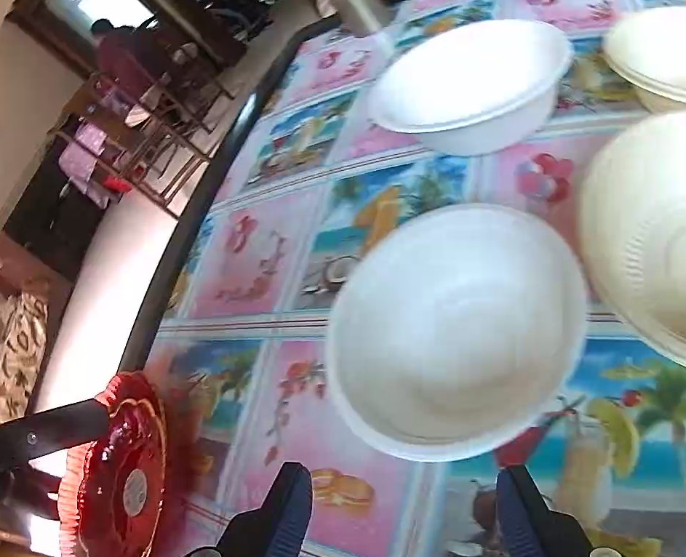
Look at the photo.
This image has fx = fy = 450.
the spot at pixel [473, 94] further from lens than the spot at pixel [86, 38]
(yes/no) -> No.
What is the distance between the camera and the spot at pixel [441, 48], in centimetres? -> 32.9 cm.
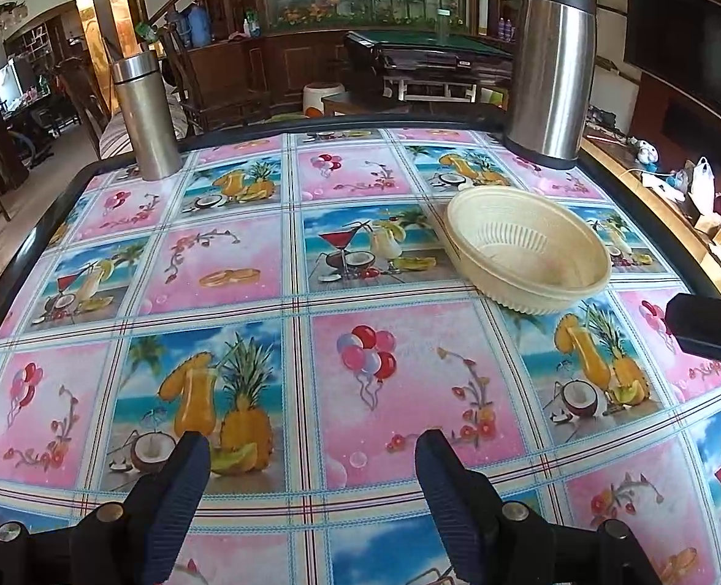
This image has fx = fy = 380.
the spot at pixel [41, 181] further from lens than the spot at pixel [270, 307]
(yes/no) -> Yes.
What is the distance between the camera and the spot at pixel [69, 269], in centimetres? -> 32.4 cm.
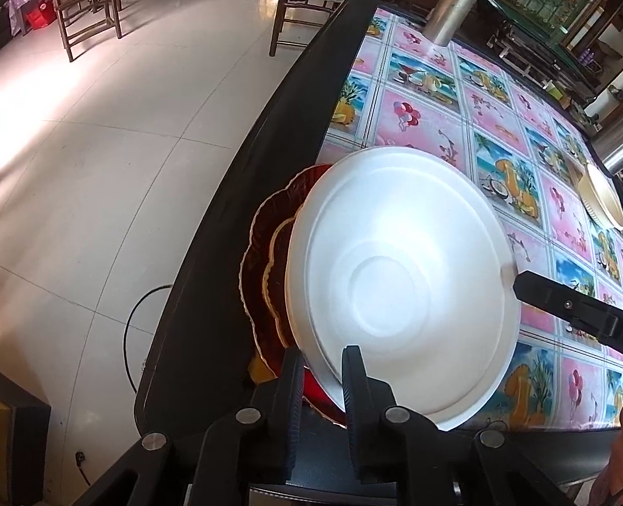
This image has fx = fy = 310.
the spot at pixel [367, 159] further from lens than the spot at pixel [173, 399]
(yes/no) -> No.
What is the distance between the camera and the spot at pixel [193, 141], in centimetres? -> 119.3 cm.
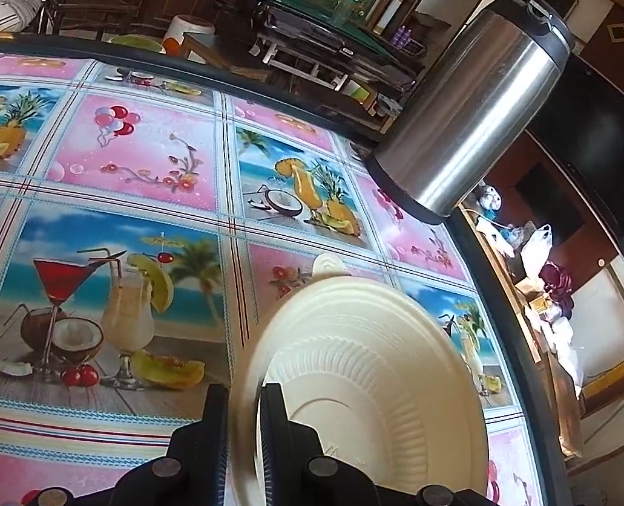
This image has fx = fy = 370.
the spot at pixel [537, 410] further from lens than the spot at pixel [546, 246]
(yes/no) -> No.
What is the distance between the camera and the spot at pixel [278, 437], in centimetres? -> 8.7 cm.
